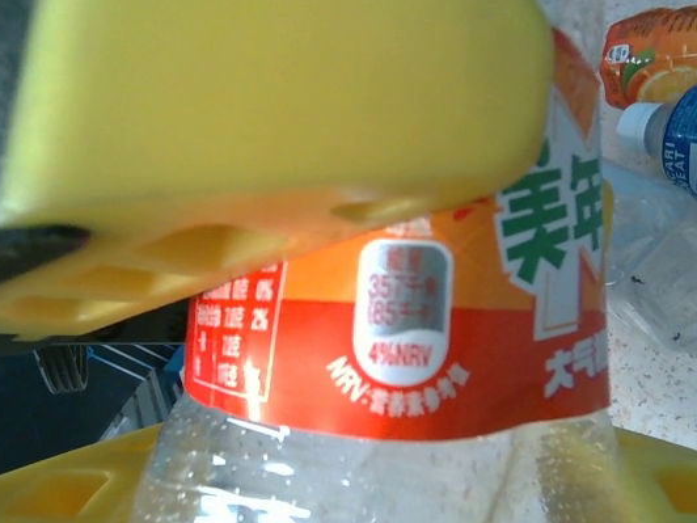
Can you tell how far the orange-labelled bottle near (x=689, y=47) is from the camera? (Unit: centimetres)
Around 28.0 centimetres.
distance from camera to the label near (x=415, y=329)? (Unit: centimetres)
Approximately 5.4 centimetres.
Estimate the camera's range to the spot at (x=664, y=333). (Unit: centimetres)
Around 23.3 centimetres.
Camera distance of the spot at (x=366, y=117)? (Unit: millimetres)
Roughly 38 millimetres from the viewpoint.
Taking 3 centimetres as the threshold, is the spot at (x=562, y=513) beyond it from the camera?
yes
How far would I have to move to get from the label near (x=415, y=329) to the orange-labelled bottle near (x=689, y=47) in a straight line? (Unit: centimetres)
Approximately 31.9 centimetres.
